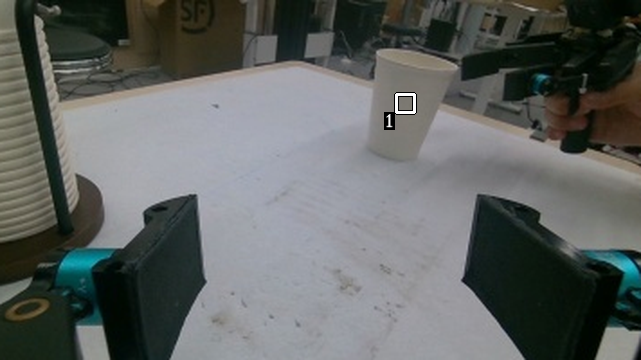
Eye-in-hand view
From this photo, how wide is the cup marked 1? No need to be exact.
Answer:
61 mm
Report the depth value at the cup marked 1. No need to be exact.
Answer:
349 mm
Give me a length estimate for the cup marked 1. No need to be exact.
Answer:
106 mm
